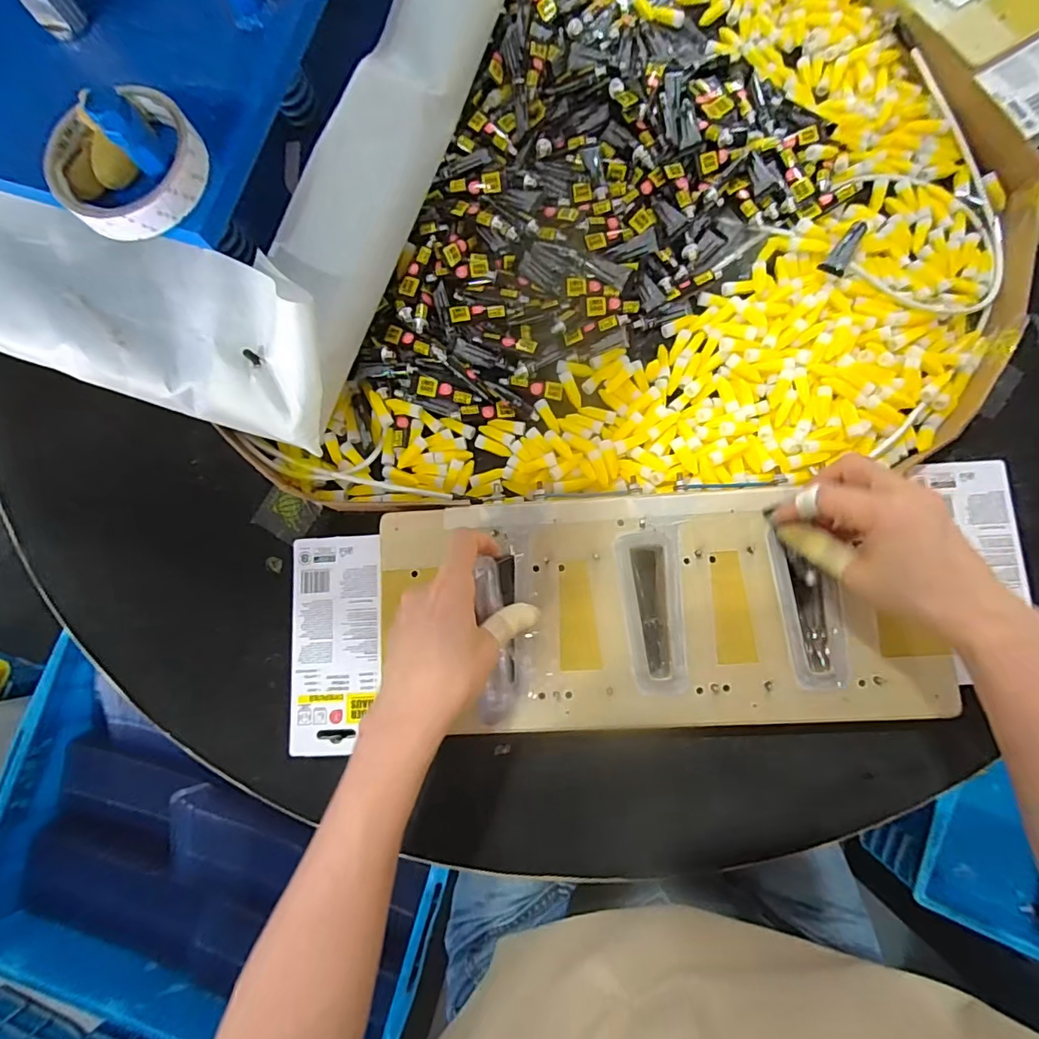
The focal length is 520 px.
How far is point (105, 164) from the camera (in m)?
0.296
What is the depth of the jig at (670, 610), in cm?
36.7
